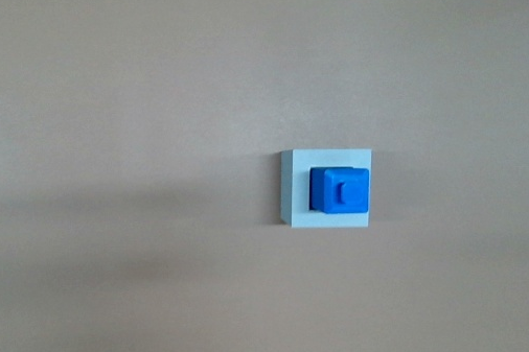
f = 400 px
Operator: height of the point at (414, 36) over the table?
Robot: ~0.0 centimeters.
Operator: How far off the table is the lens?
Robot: ~54.2 centimeters.
